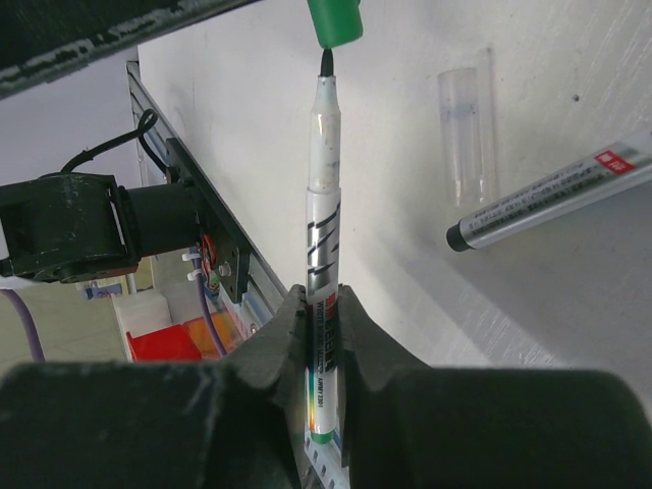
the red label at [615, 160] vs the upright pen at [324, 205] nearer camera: The red label.
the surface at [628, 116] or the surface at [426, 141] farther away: The surface at [426, 141].
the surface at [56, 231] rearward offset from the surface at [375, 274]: 110 millimeters.
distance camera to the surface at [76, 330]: 2231 millimeters.
